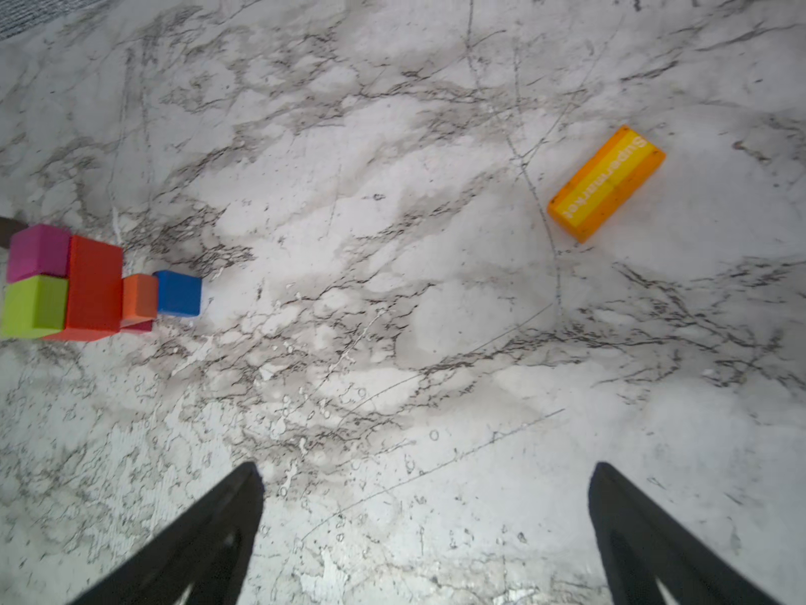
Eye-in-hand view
Question: Is the orange brick still farther away than 70mm along the line the tool tip is pointing? (yes/no)
Answer: yes

Question: Horizontal alignment with the orange brick requires moving which way, left or right?
Answer: right

Question: vertical gripper-frame offset to the orange brick? In millimetres, please.
Answer: up by 54mm

